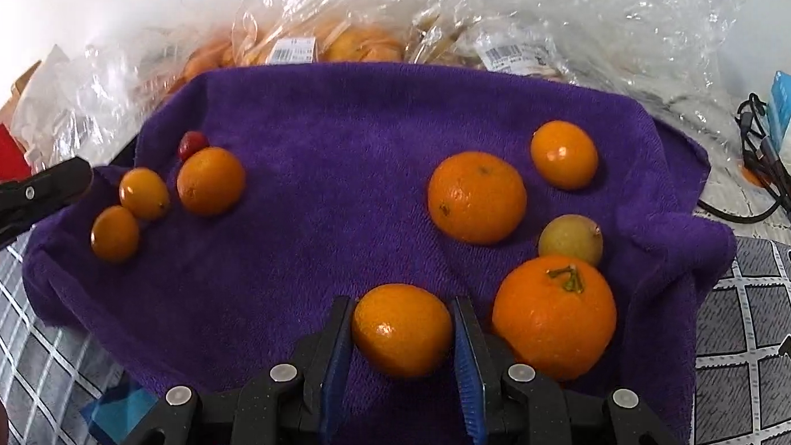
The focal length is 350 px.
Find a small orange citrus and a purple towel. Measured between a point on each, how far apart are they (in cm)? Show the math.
Small orange citrus: at (475, 195), depth ≈ 13.3 cm
Purple towel: at (339, 149), depth ≈ 20.2 cm
Offset in the image plane ≈ 7.2 cm
Depth offset = 20.2 − 13.3 = 6.9 cm
Straight-line distance = √(offset in the image plane² + depth offset²) = √(7.2² + 6.9²) = 10.0 cm
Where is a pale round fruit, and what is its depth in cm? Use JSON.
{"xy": [577, 237], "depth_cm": 11.8}
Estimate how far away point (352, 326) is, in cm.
10.6
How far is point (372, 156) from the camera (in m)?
0.19
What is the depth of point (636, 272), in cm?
11.2
